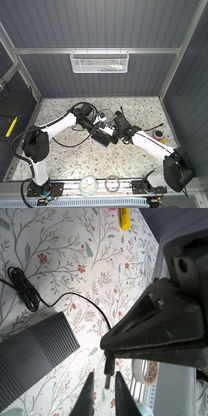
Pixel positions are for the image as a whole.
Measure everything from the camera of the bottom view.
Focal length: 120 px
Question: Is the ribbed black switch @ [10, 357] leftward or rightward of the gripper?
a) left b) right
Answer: a) left

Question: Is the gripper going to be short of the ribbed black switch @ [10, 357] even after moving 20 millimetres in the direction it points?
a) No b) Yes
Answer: b) Yes

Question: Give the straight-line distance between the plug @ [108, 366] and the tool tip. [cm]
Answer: 1.3 centimetres

